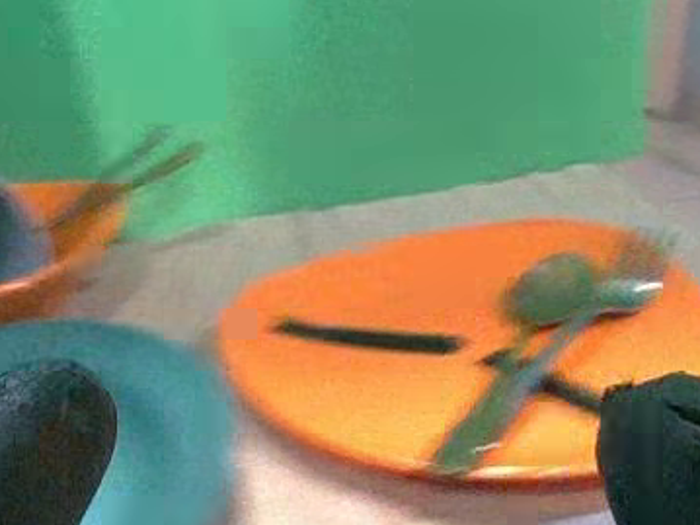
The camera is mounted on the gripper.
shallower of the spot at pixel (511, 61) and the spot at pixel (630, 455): the spot at pixel (630, 455)
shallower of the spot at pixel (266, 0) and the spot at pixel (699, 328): the spot at pixel (699, 328)
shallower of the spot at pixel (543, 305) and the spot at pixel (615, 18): the spot at pixel (543, 305)
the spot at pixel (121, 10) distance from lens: 48.9 cm
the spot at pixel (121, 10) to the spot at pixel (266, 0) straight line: 8.8 cm
